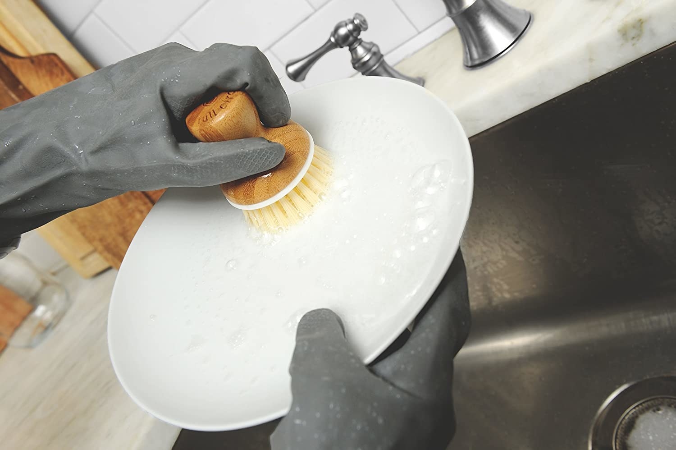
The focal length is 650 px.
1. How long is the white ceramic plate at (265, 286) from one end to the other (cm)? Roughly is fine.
close to 25 cm
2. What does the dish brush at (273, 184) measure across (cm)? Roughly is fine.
The dish brush at (273, 184): about 6 cm.
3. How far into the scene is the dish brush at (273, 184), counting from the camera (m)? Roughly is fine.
It's 0.39 m away.
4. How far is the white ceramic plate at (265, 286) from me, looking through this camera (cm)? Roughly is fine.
Looks like 39 cm.
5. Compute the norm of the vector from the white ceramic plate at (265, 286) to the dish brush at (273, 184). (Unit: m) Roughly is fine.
That's roughly 0.06 m.
